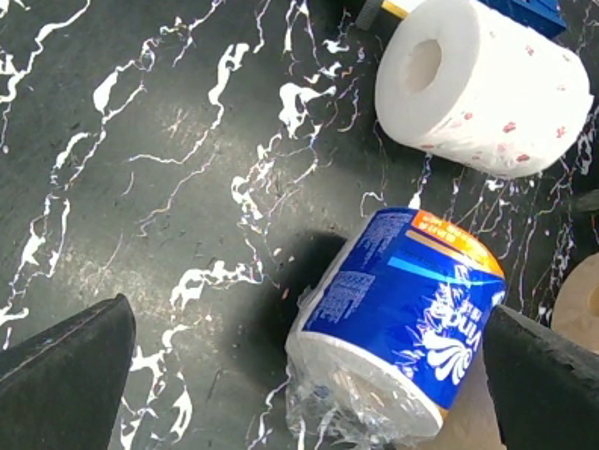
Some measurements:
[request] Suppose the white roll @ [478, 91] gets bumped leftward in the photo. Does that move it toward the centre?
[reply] Yes
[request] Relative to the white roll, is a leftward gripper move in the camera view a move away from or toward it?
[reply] Away from
